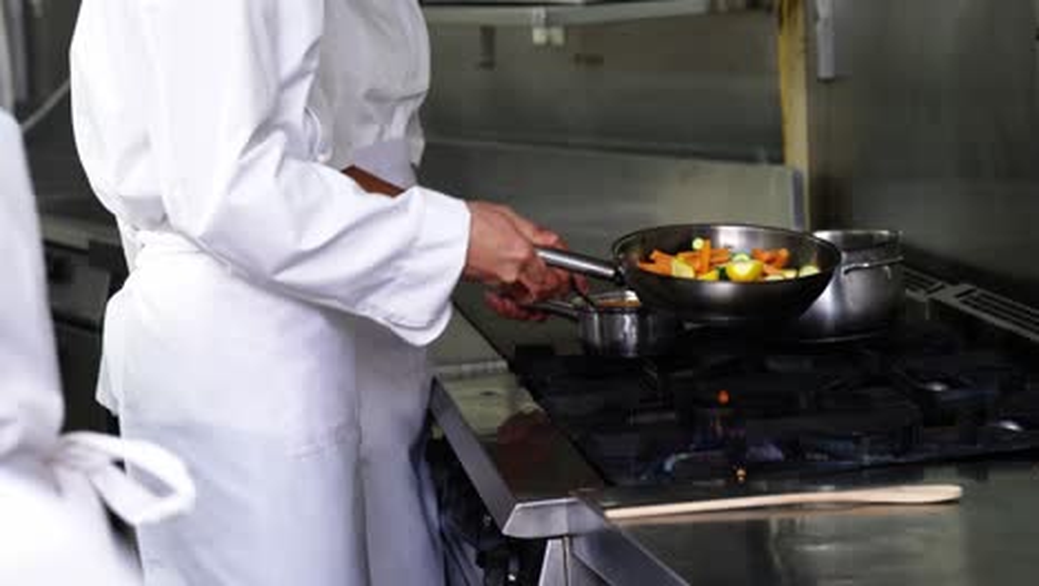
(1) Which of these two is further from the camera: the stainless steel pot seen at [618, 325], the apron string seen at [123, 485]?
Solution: Probably the stainless steel pot.
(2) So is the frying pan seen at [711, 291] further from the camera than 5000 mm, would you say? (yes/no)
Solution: no
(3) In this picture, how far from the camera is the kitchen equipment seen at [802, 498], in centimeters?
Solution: That's 252.8 cm.
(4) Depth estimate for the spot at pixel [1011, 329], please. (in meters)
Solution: It's roughly 3.076 m from the lens.
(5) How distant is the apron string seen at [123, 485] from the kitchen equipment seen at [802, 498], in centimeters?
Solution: Straight line: 86.9 cm.
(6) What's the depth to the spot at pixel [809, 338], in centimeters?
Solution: It's about 306.4 cm away.
